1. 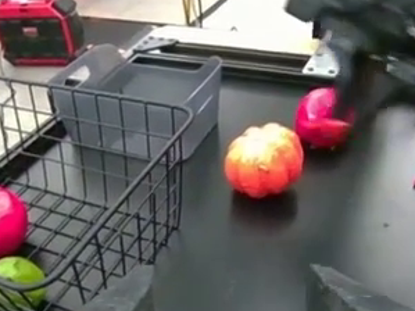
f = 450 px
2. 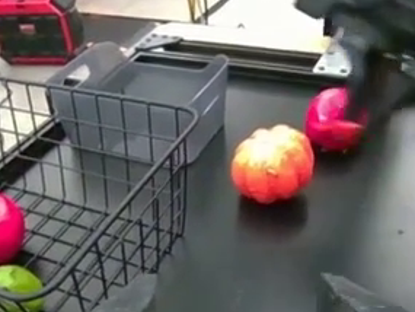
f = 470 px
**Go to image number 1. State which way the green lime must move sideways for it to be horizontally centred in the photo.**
Right

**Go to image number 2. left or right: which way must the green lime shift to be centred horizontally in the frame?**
Right

